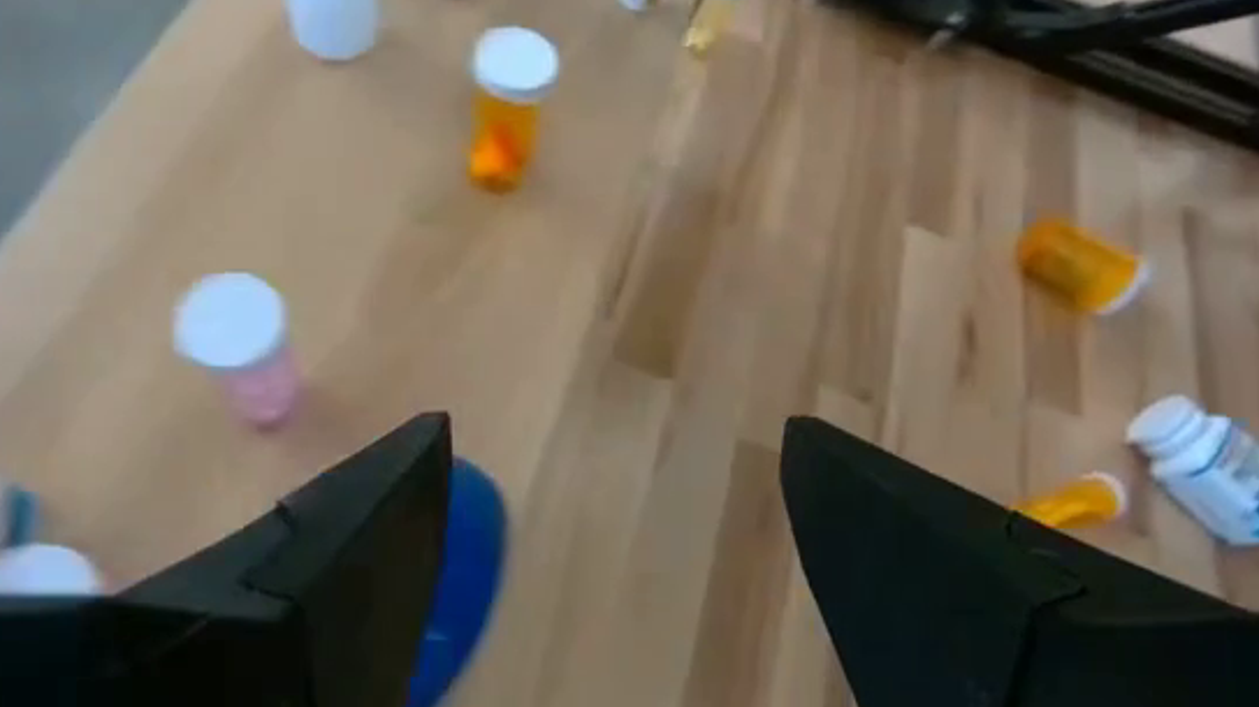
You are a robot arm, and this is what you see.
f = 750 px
Q: Which has the lower depth value, the white lid seen at (230, 311) or the white cap seen at (1165, 429)?
A: white lid
Q: The white lid seen at (230, 311) — how wide is it in reality (mm)? Leave out the unit.
A: 27
